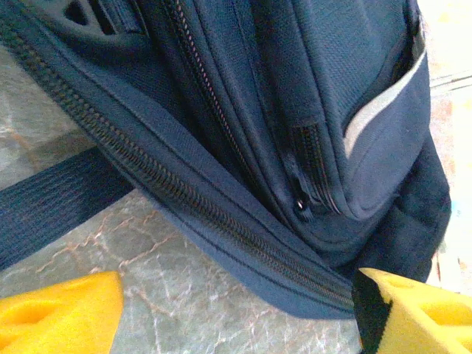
Projected onto the approach axis, the distance from the fingertips to the zipper track at pixel (x=175, y=14) comes to 2.9cm.
For a straight-on approach to the bag at pixel (x=268, y=121), shift the end effector 1.2cm right and 4.3cm up.
The z-distance from the camera to the dark strap at pixel (x=49, y=203) is 11.0cm.
Moving straight along its axis, the tool tip reaches the level of the bag at pixel (x=268, y=121) after 3.9cm.
Lining the jaws up with the dark strap at pixel (x=49, y=203) requires a translation of 7.2cm left and 1.5cm up.
